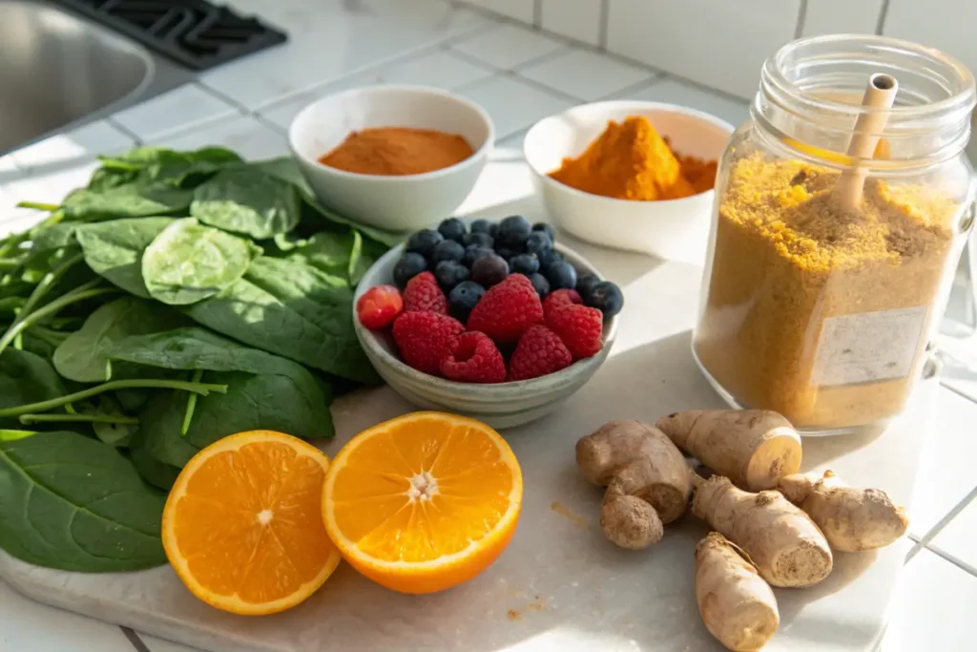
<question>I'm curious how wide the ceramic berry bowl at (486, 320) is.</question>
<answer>around 10.3 cm</answer>
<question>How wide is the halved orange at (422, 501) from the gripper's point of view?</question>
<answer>around 7.2 cm</answer>
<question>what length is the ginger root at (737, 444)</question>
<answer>around 5.5 cm</answer>
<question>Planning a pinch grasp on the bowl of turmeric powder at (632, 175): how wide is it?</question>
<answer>around 9.0 cm</answer>
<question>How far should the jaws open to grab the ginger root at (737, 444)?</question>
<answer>around 2.6 cm</answer>
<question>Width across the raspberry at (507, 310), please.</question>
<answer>around 2.2 cm</answer>
